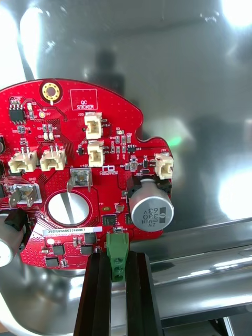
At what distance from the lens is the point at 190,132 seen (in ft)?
0.41

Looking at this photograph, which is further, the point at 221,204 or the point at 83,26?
the point at 221,204

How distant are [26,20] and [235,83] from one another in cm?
11.4

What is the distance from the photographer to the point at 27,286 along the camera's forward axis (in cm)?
14.2

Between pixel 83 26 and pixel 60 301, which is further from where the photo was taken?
pixel 60 301

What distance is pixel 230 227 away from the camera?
0.501ft

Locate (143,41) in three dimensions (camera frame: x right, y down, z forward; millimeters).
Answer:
(12, -62, 104)

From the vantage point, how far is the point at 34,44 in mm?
101

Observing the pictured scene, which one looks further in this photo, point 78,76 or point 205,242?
point 205,242

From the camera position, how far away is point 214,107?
0.391 feet

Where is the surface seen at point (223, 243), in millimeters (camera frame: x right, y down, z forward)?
(79, 62, 158)

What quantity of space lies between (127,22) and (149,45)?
15 millimetres

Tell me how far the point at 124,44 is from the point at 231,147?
0.289ft

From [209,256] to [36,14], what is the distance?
18.9 cm

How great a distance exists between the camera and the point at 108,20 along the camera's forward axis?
0.10m

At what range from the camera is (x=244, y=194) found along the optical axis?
14.2cm

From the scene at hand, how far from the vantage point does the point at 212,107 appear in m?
0.12
